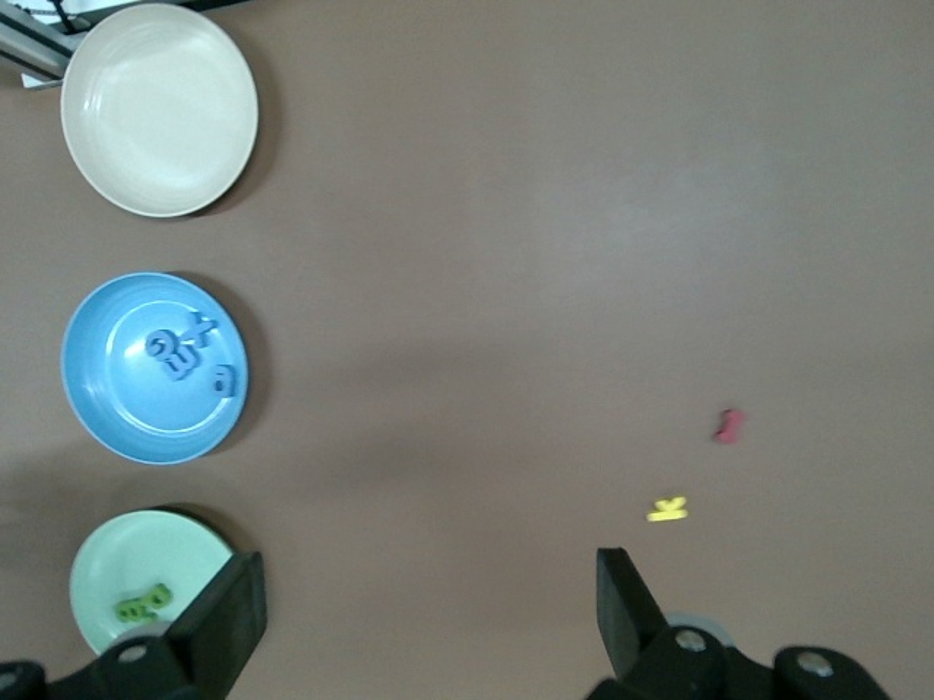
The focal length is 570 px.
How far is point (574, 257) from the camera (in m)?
0.542
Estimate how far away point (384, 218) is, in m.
0.553
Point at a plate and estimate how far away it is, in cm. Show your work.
Position in the image: (161, 105)
Edges: (62, 110), (257, 110)
Apparent span = 257 - 62 = 195 px
Real span ~ 19.5 cm
Depth = focal length * real span / apparent span = 570 * 19.5 / 195 = 57.0 cm
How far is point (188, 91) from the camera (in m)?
0.552
